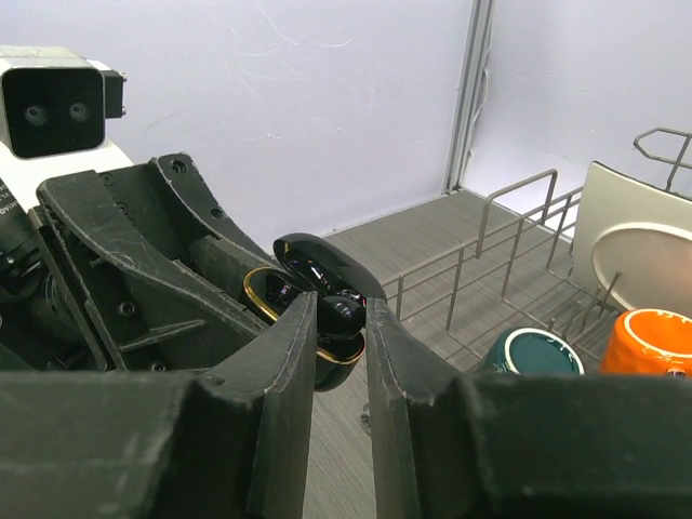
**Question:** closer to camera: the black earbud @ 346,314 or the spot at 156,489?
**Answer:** spot at 156,489

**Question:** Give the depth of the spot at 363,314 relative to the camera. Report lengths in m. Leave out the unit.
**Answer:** 0.143

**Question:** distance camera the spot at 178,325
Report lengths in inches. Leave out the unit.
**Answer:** 6.8

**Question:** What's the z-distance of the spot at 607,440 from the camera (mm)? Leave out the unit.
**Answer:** 31

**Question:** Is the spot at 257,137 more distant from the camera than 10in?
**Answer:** yep

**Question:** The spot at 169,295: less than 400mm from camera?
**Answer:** yep

